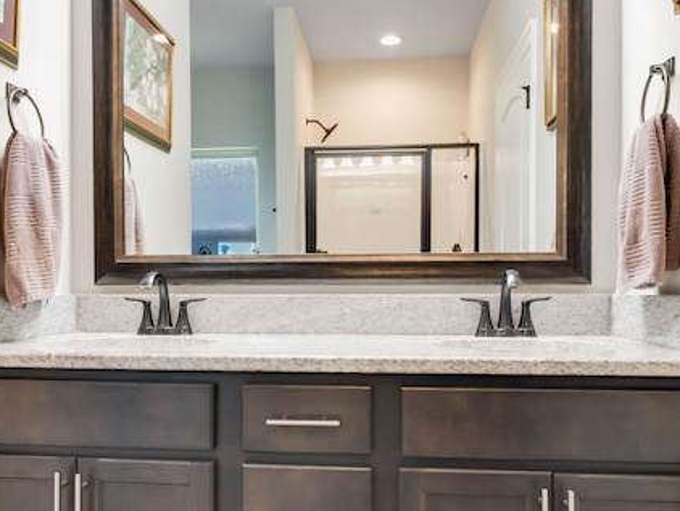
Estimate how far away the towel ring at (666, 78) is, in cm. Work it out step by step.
Edges: (673, 56), (662, 115)
True size: about 13.7 cm
Size in pixels = sqrt((673 - 662)^2 + (115 - 56)^2) = 60 px
Focal length: about 570 px
Distance from the camera = focal length * true size / size in pixels = 570 * 13.7 / 60 = 130.2 cm
